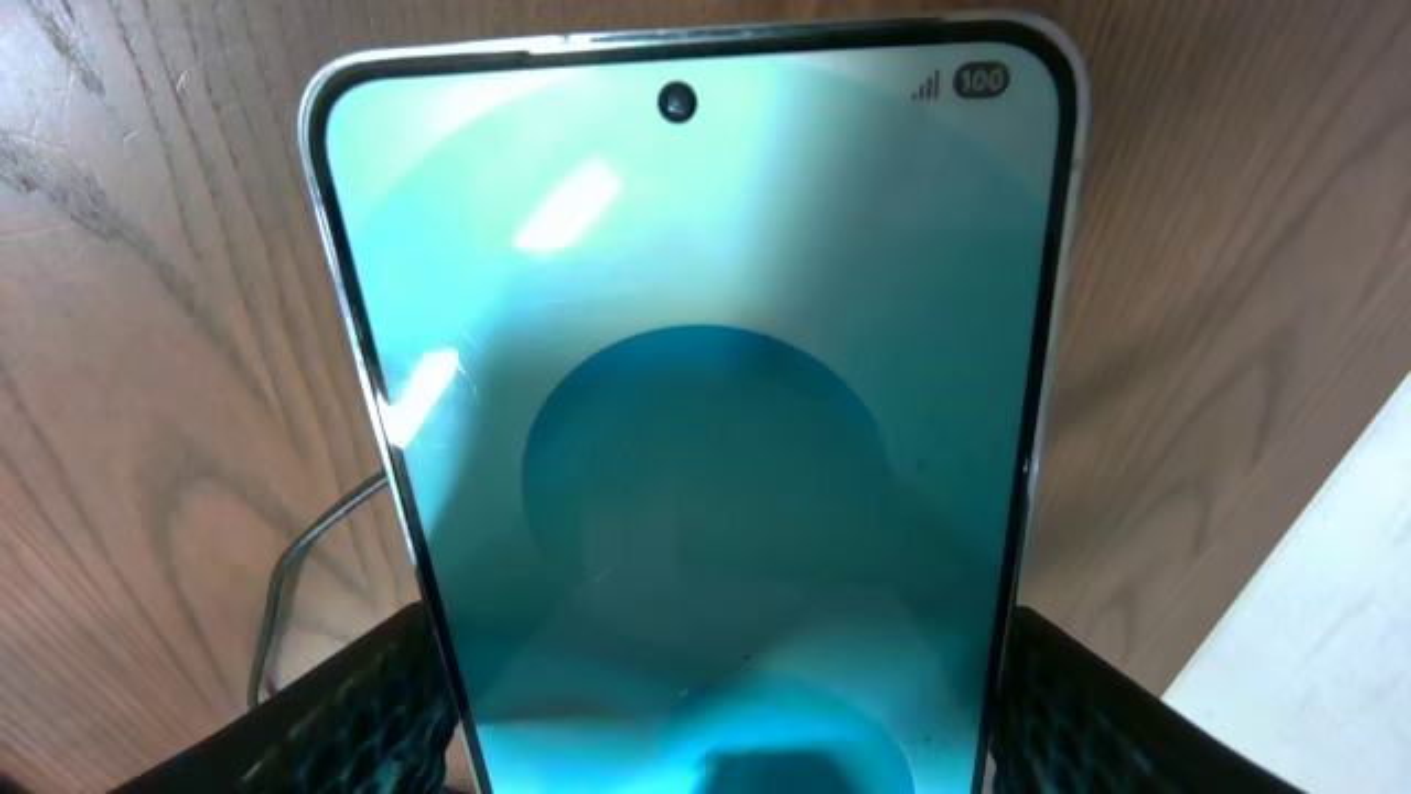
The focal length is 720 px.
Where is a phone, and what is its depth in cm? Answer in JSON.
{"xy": [693, 239], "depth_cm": 7.0}
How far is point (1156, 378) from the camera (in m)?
0.335
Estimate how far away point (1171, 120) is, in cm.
25.0
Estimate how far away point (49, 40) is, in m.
0.175
